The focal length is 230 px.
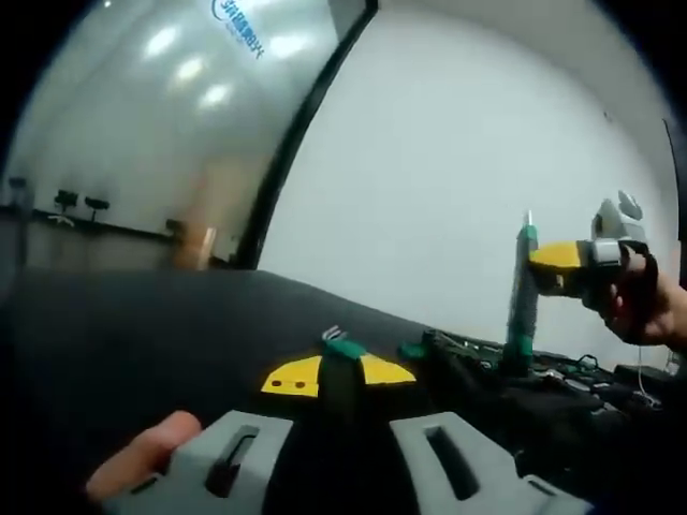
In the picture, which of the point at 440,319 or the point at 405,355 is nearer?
the point at 405,355

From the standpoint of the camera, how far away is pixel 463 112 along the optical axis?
612 millimetres

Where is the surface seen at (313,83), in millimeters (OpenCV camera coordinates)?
(-125, -643, 650)

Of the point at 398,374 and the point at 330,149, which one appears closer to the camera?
the point at 398,374

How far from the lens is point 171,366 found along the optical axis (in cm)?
11.2

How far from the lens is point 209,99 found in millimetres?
318

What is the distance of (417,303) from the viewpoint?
616 mm

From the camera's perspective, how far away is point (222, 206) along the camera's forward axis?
0.51 metres

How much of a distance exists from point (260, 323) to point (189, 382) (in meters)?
0.14

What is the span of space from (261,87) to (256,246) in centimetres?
47.3

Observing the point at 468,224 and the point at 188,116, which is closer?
the point at 188,116

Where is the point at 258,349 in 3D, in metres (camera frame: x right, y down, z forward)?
(-0.084, 0.085, 0.189)

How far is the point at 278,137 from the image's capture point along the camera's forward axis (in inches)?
24.59

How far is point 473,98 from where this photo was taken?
60.6cm

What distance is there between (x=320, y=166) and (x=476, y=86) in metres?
0.72

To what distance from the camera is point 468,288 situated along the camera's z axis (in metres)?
0.59

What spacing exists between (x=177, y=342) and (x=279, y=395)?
0.13 metres
